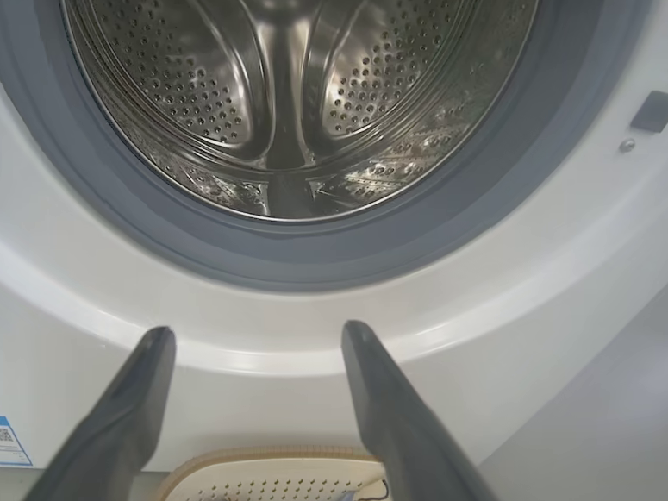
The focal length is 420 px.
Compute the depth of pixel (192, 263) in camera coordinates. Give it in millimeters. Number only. 275
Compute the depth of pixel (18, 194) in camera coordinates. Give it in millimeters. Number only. 219
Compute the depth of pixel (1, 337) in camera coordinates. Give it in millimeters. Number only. 262
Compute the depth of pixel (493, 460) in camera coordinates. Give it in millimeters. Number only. 578
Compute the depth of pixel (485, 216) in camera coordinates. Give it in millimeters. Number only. 296
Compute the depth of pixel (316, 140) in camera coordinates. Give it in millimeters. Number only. 586
